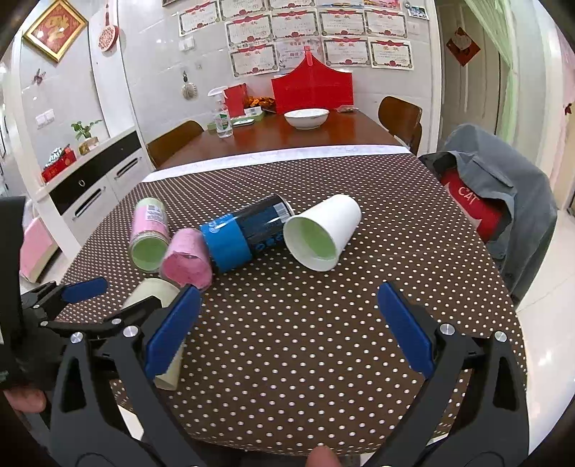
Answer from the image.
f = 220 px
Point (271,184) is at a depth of 17.8 in.
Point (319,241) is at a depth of 10.8 in.
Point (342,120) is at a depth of 32.6 in.
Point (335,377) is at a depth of 6.4 in.
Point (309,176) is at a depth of 18.0 in.
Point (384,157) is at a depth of 19.5 in.
